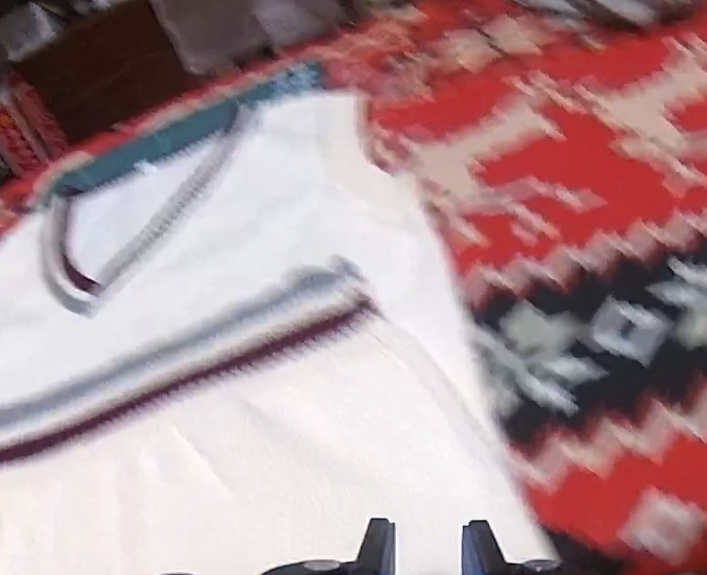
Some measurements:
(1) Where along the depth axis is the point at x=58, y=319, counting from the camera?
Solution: ~39.8 centimetres
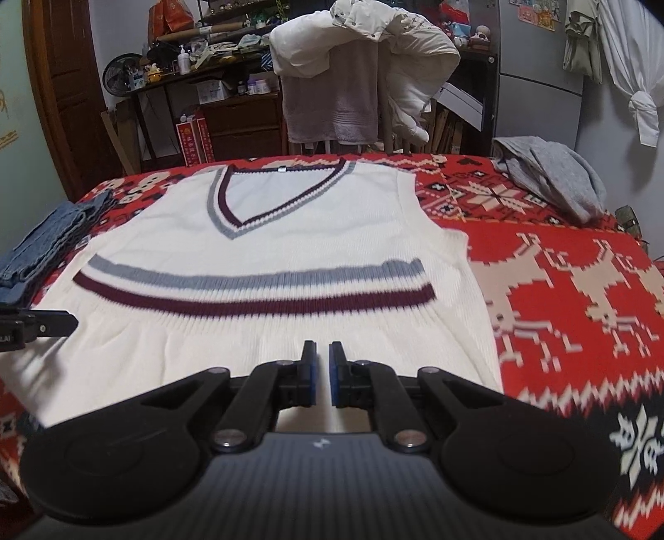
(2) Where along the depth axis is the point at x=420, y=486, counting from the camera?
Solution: ~4.1 centimetres
